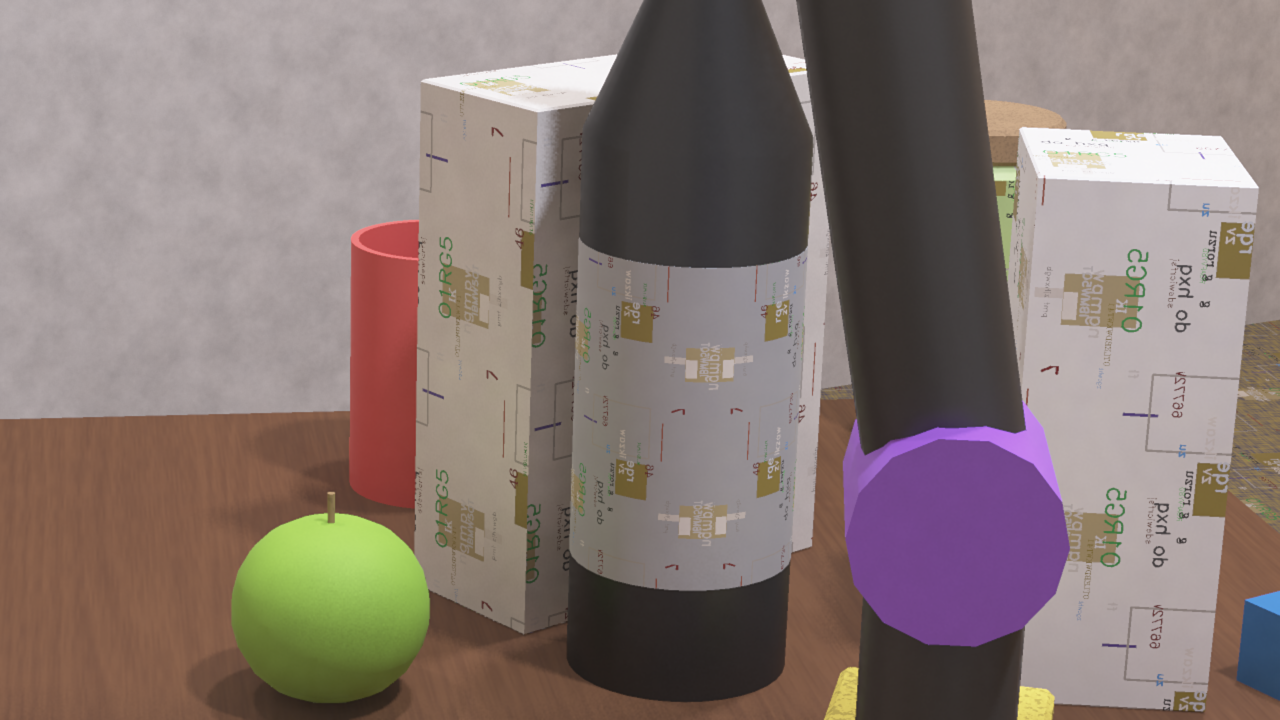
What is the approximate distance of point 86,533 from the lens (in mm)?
1054

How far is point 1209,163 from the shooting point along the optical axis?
0.905 metres

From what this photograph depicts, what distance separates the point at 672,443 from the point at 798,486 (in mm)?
167

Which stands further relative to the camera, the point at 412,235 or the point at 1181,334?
the point at 412,235

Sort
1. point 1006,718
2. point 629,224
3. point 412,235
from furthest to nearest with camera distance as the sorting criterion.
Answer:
point 412,235 → point 629,224 → point 1006,718

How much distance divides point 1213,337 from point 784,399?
140 mm

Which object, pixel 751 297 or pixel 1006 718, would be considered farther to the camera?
pixel 751 297

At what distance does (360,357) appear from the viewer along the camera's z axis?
1091 millimetres

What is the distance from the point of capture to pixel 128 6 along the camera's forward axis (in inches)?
141.17

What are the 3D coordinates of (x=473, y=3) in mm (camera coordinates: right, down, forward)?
(-233, -498, 3849)

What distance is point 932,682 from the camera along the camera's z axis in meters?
0.680

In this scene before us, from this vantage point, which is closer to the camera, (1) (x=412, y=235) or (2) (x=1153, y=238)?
(2) (x=1153, y=238)

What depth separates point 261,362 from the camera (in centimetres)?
382.4

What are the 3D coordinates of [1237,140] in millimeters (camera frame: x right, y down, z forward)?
(1016, -373, 4683)

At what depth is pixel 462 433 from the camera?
97.8cm

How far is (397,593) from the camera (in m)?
0.889

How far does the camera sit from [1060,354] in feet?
2.935

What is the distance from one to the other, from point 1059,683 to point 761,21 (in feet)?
0.801

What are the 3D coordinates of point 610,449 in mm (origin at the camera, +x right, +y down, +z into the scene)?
(-10, 29, 905)

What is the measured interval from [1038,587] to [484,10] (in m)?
3.260

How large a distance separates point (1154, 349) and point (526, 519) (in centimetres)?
22.4

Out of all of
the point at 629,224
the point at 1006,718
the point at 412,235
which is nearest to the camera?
the point at 1006,718

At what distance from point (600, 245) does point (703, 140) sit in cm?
5.2
